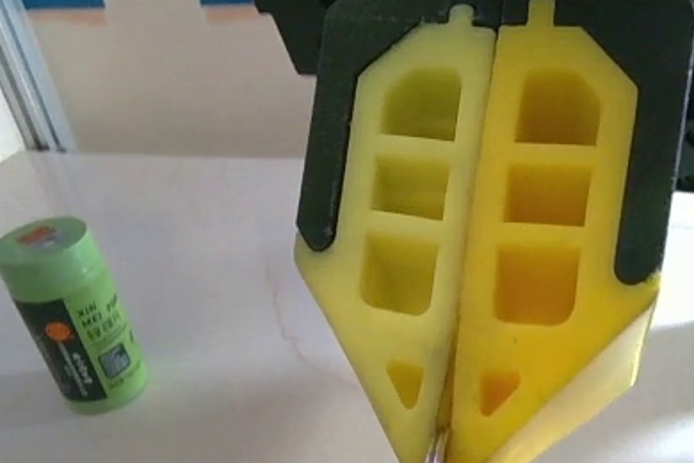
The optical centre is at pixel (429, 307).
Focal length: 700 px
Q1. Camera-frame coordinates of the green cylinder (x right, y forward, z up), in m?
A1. (-0.195, 0.357, 0.022)

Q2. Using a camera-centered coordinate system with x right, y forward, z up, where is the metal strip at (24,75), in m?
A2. (-0.452, 0.773, 0.258)

